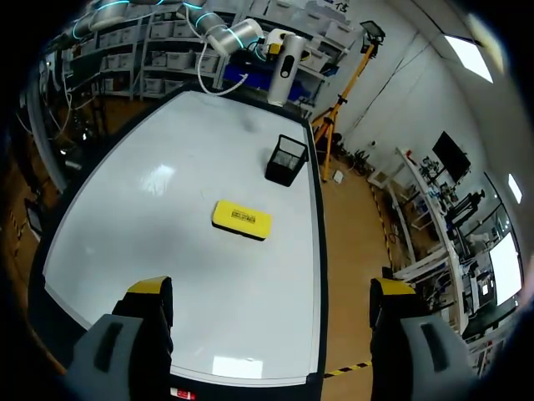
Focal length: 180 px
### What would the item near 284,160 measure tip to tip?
11.9 cm

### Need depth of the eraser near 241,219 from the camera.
33.1 cm

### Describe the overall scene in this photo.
A glossy white tabletop with a dark border holds a few small items, with dark gripper fingers showing at the bottom of the view. A robot arm reaches in from above, in front of shelves filled with bins. To the right are a brown floor, an orange tripod stand and a cluttered workbench with a dark screen, in what looks like a lab or workshop.

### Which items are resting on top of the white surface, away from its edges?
A yellow eraser and a black mesh cup.

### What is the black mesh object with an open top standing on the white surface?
It is a black mesh pen cup.

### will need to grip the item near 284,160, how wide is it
7.5 cm

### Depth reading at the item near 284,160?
40.0 cm

